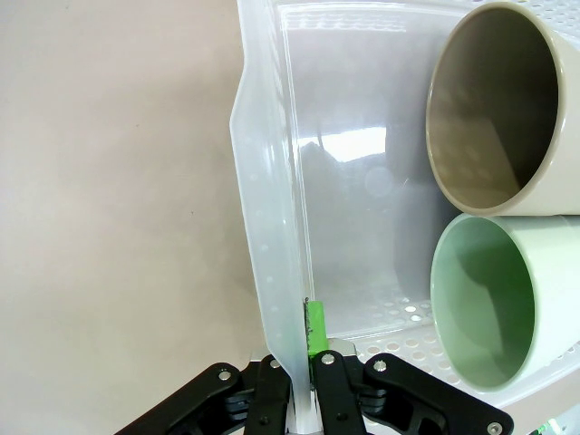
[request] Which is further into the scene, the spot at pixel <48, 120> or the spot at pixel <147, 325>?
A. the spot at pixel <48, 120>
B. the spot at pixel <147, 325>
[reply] B
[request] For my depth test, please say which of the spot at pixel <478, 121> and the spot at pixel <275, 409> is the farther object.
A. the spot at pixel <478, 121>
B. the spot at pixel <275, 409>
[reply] A
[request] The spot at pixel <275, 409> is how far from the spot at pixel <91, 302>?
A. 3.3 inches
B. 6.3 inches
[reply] B
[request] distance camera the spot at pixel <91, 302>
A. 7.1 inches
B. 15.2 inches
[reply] A
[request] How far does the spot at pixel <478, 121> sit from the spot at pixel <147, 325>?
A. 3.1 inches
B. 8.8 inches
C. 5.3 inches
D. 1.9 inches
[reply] B
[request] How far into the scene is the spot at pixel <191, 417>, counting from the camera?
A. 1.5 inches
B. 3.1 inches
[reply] B
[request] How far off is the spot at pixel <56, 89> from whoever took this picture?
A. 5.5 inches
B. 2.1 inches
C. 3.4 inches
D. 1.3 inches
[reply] A
